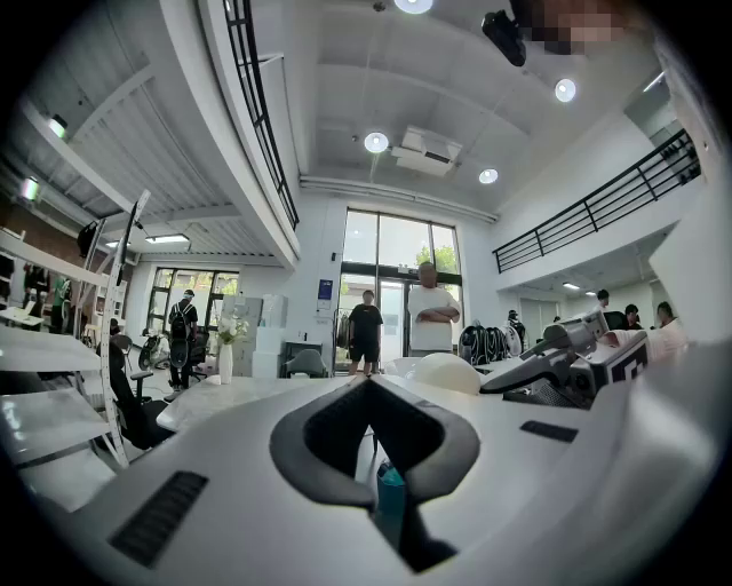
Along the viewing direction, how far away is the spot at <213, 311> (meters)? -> It's about 3.662 meters away.
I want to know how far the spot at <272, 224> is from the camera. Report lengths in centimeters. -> Looks like 235.0 centimeters.
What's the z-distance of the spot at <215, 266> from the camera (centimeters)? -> Approximately 372.7 centimeters.
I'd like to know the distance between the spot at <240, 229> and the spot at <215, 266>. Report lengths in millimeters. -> Around 2076 millimeters.
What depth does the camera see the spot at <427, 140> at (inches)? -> 121.3 inches.
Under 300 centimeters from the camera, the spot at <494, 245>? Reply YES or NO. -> NO.
